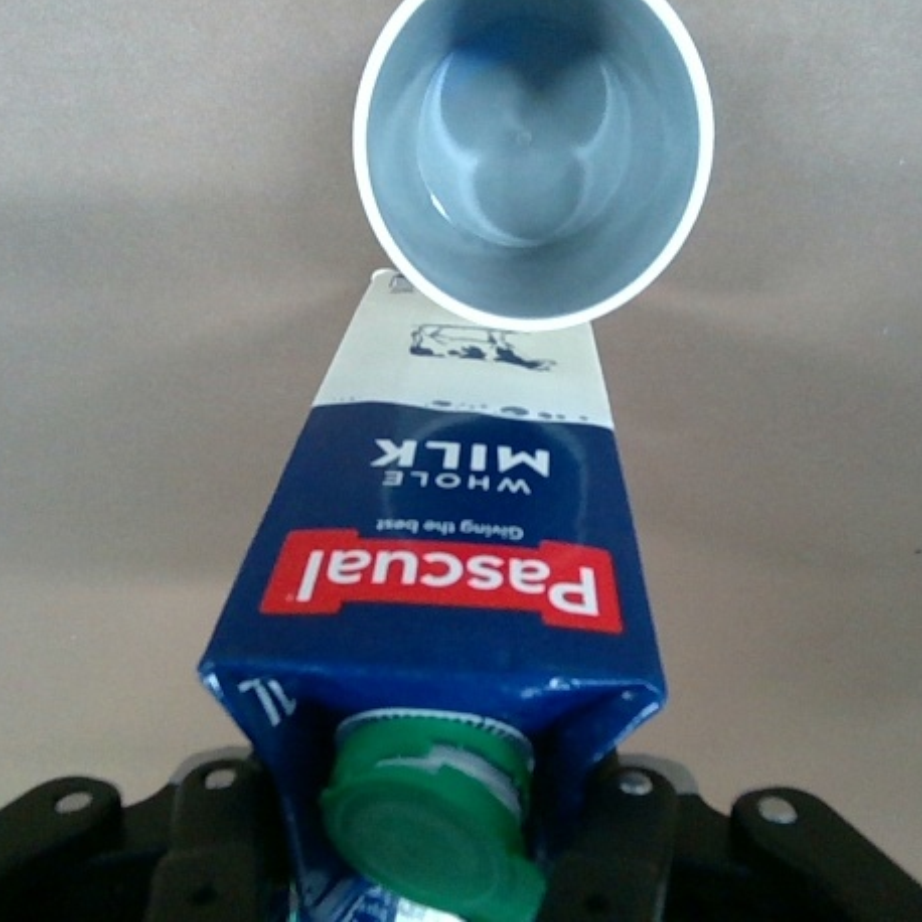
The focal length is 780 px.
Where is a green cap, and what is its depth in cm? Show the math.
Location: (423, 802)
Edges: (325, 816), (522, 816)
Apparent span = 522 - 325 = 197 px
Real span ≈ 2.7 cm
Distance from the camera = focal length × real span / apparent span = 780 × 2.7 / 197 = 10.7 cm
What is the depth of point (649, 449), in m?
0.308
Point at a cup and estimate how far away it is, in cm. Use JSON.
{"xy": [536, 107], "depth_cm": 25.8}
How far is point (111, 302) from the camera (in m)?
0.289
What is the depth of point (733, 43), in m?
0.251
